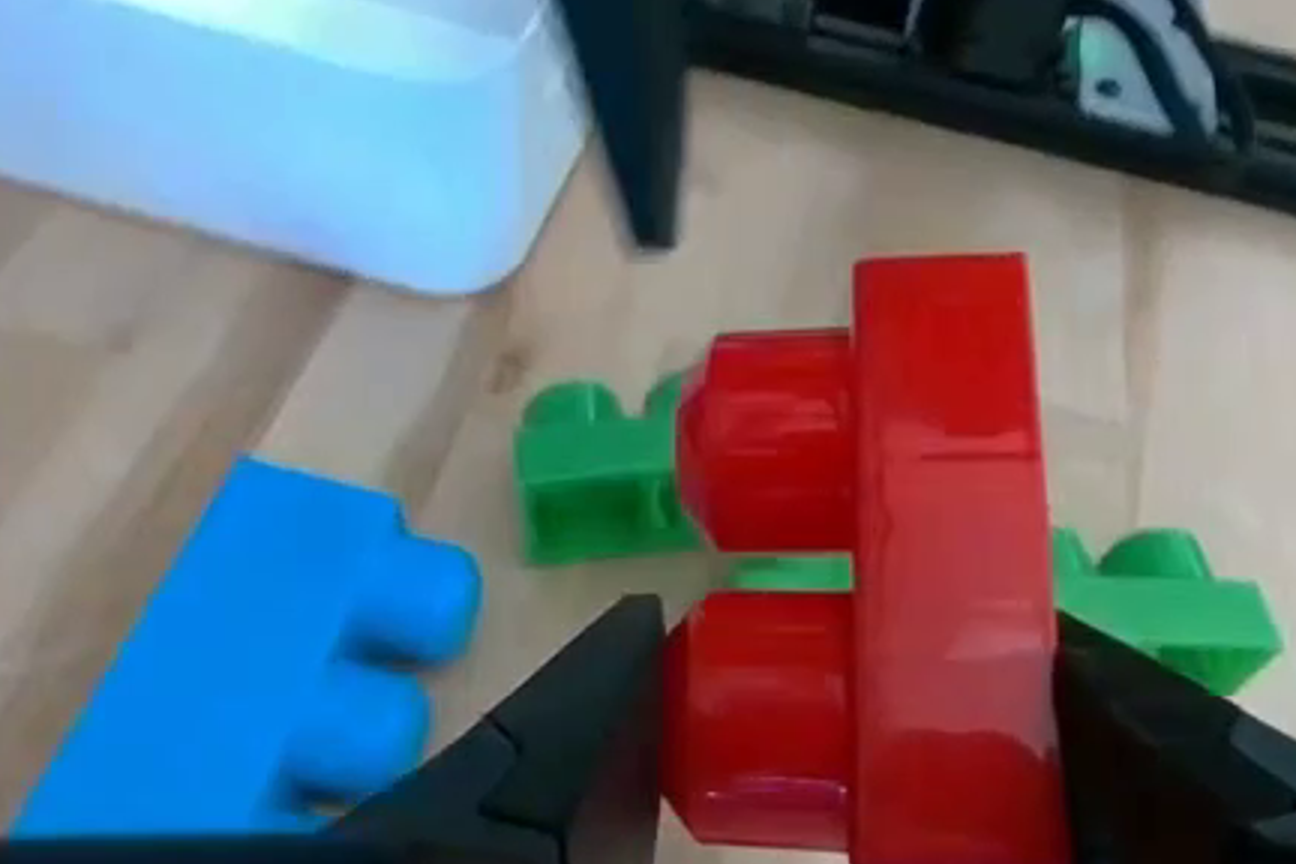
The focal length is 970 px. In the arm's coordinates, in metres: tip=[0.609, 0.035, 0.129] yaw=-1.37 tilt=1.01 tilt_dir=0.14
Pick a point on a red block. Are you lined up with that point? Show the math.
Red block: pixel (859, 727)
Where the gripper would land if it went straight down: (827, 636)
Gap right in the picture ≈ -0.001 m
Gap up in the picture ≈ -0.017 m
Picture right, in the arm's axes = (cos(yaw), sin(yaw)) = (cos(-1.37), sin(-1.37)) = (0.199, -0.980)
Picture up, in the arm's axes = (-sin(yaw), cos(yaw)) = (0.980, 0.199)
Move = gap right × picture right + gap up × picture up = -0.001 × (0.199, -0.980) + (-0.017) × (0.980, 0.199) = (-0.017, -0.002) m
Target = tip + move = (0.609, 0.035) + (-0.017, -0.002) = (0.592, 0.033) m
Distance to move = √((-0.017)² + (-0.002)²) = 0.017 m
Lined up (within 0.02 m)? 0.017 < 0.02, so yes
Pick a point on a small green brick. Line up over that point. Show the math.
Small green brick: pixel (598, 499)
Where the gripper would land if it went straight down: (827, 636)
Gap right in the picture ≈ -0.033 m
Gap up in the picture ≈ 0.081 m
Picture right, in the arm's axes = (cos(yaw), sin(yaw)) = (cos(-1.37), sin(-1.37)) = (0.199, -0.980)
Picture up, in the arm's axes = (-sin(yaw), cos(yaw)) = (0.980, 0.199)
Move = gap right × picture right + gap up × picture up = -0.033 × (0.199, -0.980) + 0.081 × (0.980, 0.199) = (0.073, 0.048) m
Target = tip + move = (0.609, 0.035) + (0.073, 0.048) = (0.682, 0.083) m
Distance to move = √(0.073² + 0.048²) = 0.087 m
Lined up before moving (within 0.02 m)? 0.087 ≥ 0.02, so no
